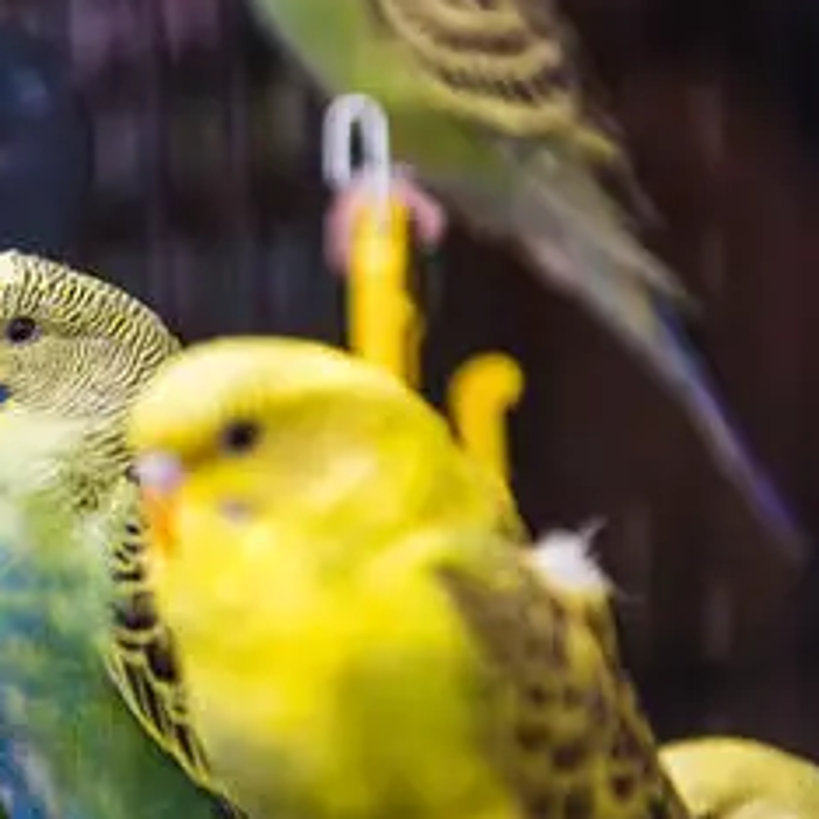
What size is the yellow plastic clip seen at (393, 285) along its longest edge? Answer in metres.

close to 0.069 metres

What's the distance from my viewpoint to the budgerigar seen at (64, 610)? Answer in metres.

Around 0.598 metres.

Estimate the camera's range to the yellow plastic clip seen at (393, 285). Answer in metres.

Depth: 0.669 metres.

